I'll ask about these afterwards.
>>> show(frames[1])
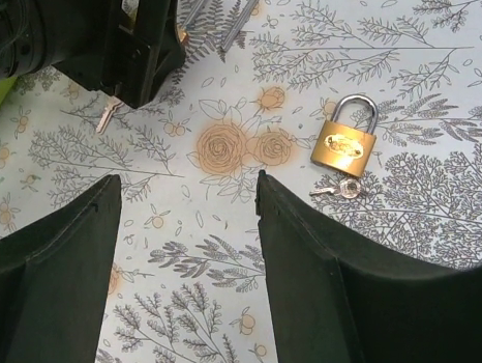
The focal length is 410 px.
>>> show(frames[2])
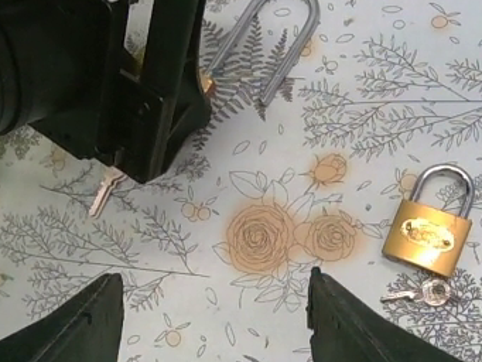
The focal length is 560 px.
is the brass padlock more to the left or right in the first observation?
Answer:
Right
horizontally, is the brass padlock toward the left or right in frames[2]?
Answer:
Right
